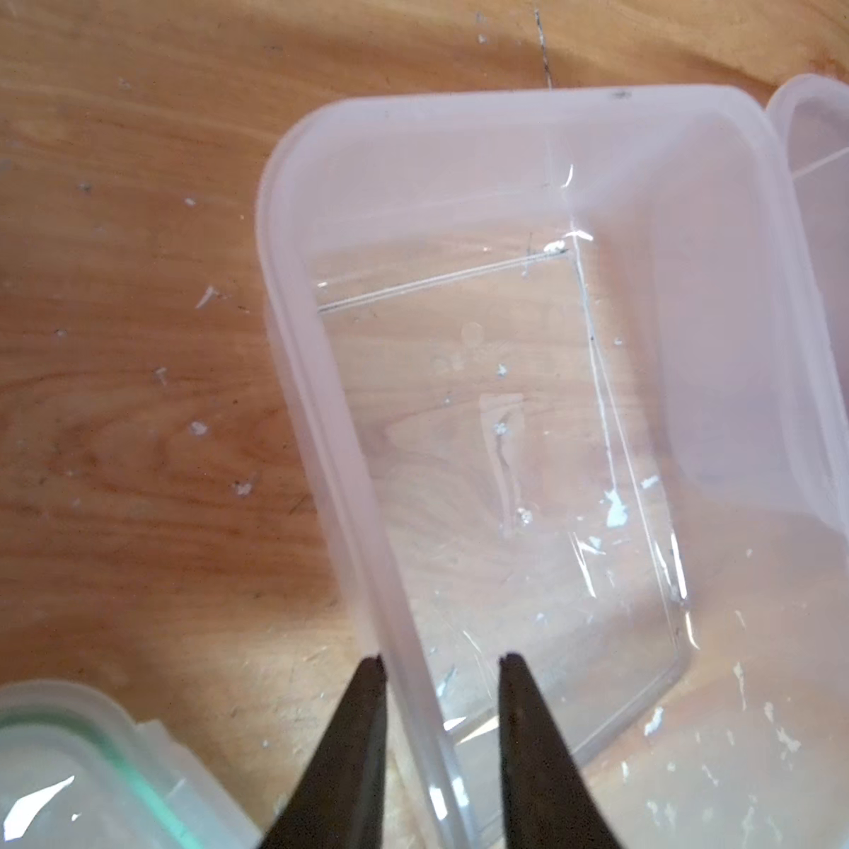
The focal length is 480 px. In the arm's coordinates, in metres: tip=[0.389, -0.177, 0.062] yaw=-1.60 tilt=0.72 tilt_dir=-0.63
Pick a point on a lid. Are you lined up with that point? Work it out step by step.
Lid: at (36, 765)
Spot straight below the gripper: (368, 617)
Gap right in the picture ≈ -0.073 m
Gap up in the picture ≈ -0.019 m
Picture right, in the arm's axes = (cos(yaw), sin(yaw)) = (cos(-1.60), sin(-1.60)) = (-0.029, -1.000)
Picture up, in the arm's axes = (-sin(yaw), cos(yaw)) = (1.000, -0.029)
Move = gap right × picture right + gap up × picture up = -0.073 × (-0.029, -1.000) + (-0.019) × (1.000, -0.029) = (-0.017, 0.074) m
Goal = tip + move = (0.389, -0.177) + (-0.017, 0.074) = (0.372, -0.103) m
Distance to move = √((-0.017)² + 0.074²) = 0.076 m
Lined up (within 0.02 m)? 0.076 ≥ 0.02, so no
